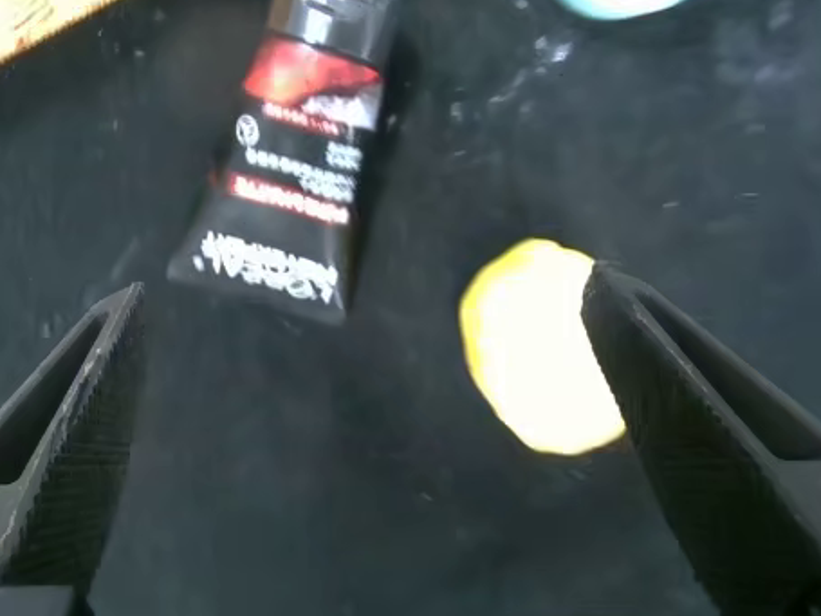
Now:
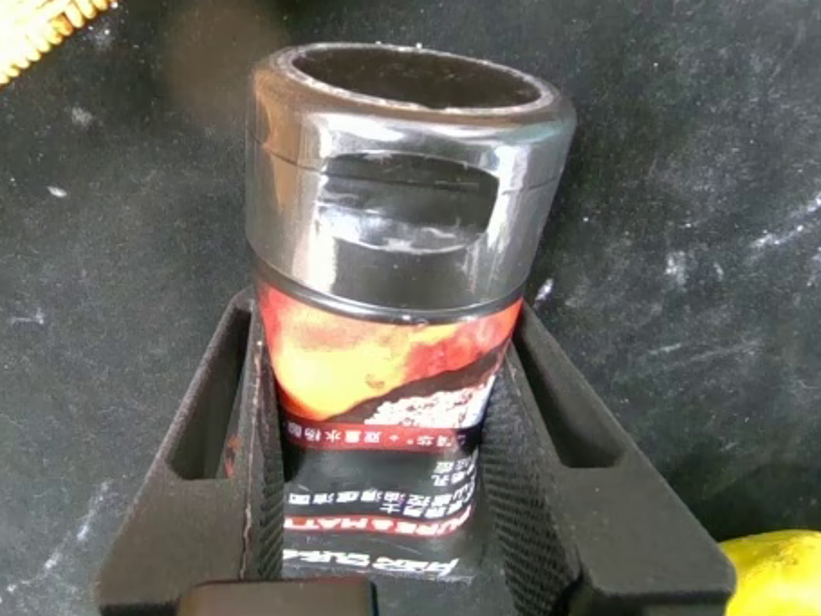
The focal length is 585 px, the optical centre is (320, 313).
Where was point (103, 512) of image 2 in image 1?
[131, 259]
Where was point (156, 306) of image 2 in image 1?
[183, 120]
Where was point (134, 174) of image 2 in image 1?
[182, 47]
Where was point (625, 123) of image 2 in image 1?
[423, 38]
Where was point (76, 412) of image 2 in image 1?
[126, 187]
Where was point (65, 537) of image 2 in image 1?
[102, 279]
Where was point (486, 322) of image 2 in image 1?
[349, 67]
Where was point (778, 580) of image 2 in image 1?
[517, 252]
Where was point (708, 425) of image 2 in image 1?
[488, 207]
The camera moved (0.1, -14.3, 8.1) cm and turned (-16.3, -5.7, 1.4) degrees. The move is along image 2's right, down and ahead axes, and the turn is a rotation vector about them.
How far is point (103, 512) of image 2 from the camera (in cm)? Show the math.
Match in image 1: (131, 259)
Lens distortion: small
Without the rotation = (131, 259) rotated by (16.3, 5.7, -1.4) degrees = (180, 90)
Disparity in y = 90 - 512 = -422 px
Pixels from centre = 90 - 313 = -223 px
Depth = (focal length * move down - pixels from centre * move ahead) / disparity = (585 * (-14.3) - (-223) * 8.1) / (-422) = (-8365.5 - (-1806.3)) / (-422) = -6559.2 / (-422) = 15.5 cm
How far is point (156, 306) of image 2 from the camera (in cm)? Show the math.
Match in image 1: (183, 120)
Lens distortion: small
Without the rotation = (183, 120) rotated by (16.3, 5.7, -1.4) degrees = (220, -80)
Disparity in y = -80 - 306 = -386 px
Pixels from centre = -80 - 313 = -393 px
Depth = (focal length * move down - pixels from centre * move ahead) / disparity = (585 * (-14.3) - (-393) * 8.1) / (-386) = (-8365.5 - (-3183.3)) / (-386) = -5182.2 / (-386) = 13.4 cm
